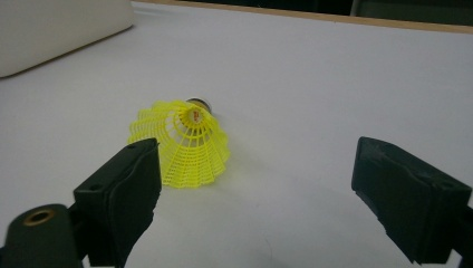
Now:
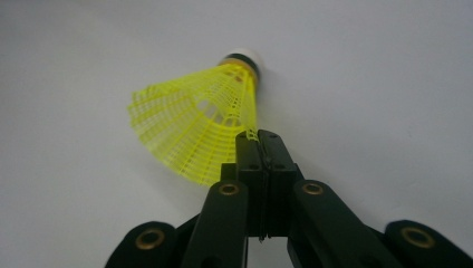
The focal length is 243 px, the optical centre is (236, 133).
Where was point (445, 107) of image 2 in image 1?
[343, 121]
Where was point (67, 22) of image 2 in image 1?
[70, 91]
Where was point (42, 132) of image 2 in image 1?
[43, 162]
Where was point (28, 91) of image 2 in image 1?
[32, 135]
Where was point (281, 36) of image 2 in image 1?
[234, 91]
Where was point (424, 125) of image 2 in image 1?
[332, 132]
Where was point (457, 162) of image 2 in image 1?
[355, 149]
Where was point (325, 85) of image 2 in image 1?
[266, 115]
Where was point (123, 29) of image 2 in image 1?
[116, 93]
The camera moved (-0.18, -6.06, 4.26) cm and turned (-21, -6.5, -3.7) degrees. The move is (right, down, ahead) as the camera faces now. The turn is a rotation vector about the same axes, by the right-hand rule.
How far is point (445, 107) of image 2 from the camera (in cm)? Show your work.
In image 1: (343, 121)
Lens distortion: small
Without the rotation = (343, 121) rotated by (21, 6.5, 3.7) degrees = (393, 31)
Disparity in y = 31 − 107 = -76 px
Pixels from centre = 31 − 133 = -102 px
Depth = (focal length × move down − pixels from centre × move ahead) / disparity = (243 × (-6.06) − (-102) × 4.26) / (-76) = (-1472.58 − (-434.52)) / (-76) = -1038.06 / (-76) = 13.7 cm
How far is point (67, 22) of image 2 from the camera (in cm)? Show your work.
In image 1: (70, 91)
Lens distortion: small
Without the rotation = (70, 91) rotated by (21, 6.5, 3.7) degrees = (93, -16)
Disparity in y = -16 − 22 = -38 px
Pixels from centre = -16 − 133 = -149 px
Depth = (focal length × move down − pixels from centre × move ahead) / disparity = (243 × (-6.06) − (-149) × 4.26) / (-38) = (-1472.58 − (-634.74)) / (-38) = -837.84 / (-38) = 22.0 cm
